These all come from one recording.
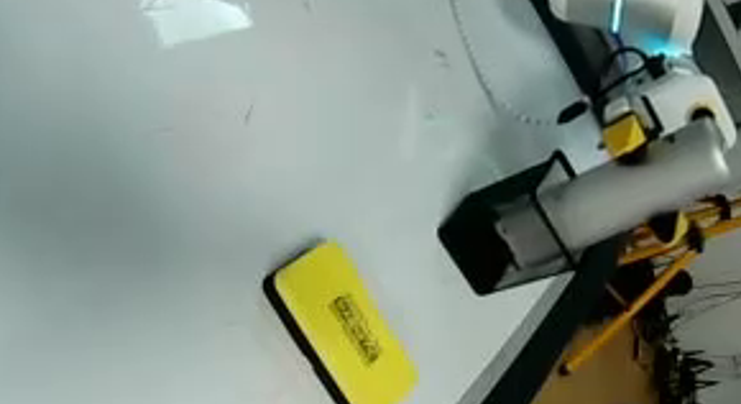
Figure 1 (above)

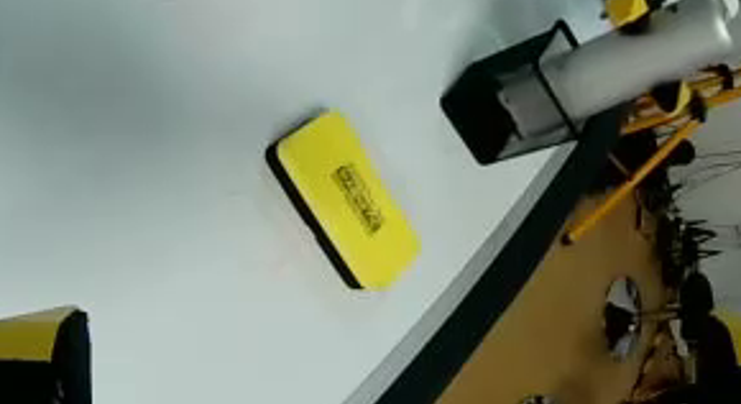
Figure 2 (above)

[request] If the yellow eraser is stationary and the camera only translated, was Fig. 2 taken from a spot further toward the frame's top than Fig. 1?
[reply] no
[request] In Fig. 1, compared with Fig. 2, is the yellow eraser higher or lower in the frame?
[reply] lower
